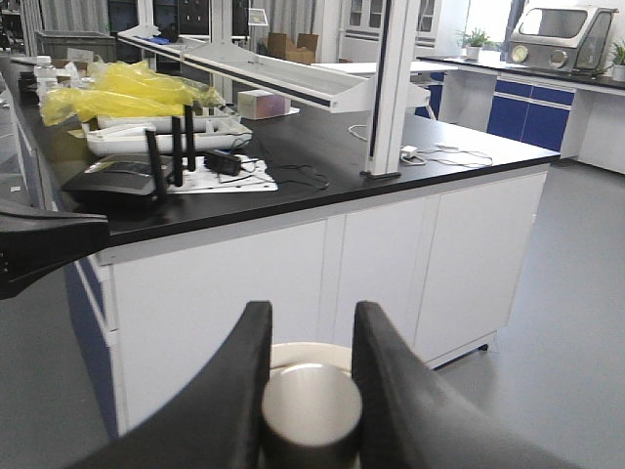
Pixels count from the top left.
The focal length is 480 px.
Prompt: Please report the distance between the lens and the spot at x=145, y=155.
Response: Somewhere near 117.0 cm.

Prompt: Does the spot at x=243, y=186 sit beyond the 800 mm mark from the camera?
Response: Yep.

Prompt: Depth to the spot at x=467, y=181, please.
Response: Its depth is about 142.5 cm.

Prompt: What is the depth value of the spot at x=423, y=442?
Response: It's roughly 6.7 cm from the lens.

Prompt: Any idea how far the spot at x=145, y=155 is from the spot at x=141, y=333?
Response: approx 42.6 cm

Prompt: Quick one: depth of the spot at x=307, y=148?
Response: 152.5 cm from the camera.

